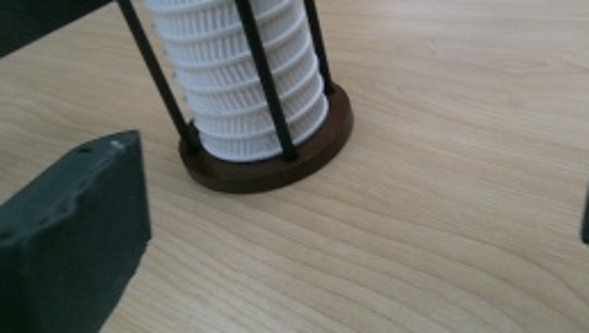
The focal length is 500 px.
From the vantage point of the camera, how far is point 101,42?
526mm

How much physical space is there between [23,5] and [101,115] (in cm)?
105.4

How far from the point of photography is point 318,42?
276 millimetres

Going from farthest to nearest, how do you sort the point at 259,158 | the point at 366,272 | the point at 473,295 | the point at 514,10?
the point at 514,10 → the point at 259,158 → the point at 366,272 → the point at 473,295

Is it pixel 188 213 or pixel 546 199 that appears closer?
pixel 546 199

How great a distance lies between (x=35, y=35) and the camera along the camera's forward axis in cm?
126.8

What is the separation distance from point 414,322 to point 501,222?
0.200 feet

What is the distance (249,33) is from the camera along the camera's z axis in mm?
213

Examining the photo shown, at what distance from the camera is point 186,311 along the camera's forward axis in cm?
22.1

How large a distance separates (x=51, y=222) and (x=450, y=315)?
157 mm

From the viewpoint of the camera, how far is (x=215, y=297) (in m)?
0.223

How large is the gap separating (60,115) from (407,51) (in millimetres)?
281

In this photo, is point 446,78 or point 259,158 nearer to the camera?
point 259,158

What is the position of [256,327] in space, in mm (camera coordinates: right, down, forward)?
(-15, 64, 206)

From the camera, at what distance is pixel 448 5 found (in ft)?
1.281

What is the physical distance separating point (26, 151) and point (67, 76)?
0.125 m

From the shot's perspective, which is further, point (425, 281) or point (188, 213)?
point (188, 213)

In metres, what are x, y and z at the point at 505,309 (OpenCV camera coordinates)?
(0.077, 0.052, 0.182)

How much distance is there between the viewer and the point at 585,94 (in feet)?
0.861

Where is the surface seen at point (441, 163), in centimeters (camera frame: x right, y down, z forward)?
(7.5, -0.2, 25.0)

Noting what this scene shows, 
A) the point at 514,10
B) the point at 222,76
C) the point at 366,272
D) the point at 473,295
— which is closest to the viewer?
the point at 473,295

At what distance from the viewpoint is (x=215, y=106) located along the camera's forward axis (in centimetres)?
25.0

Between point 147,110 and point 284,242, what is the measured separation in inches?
7.49
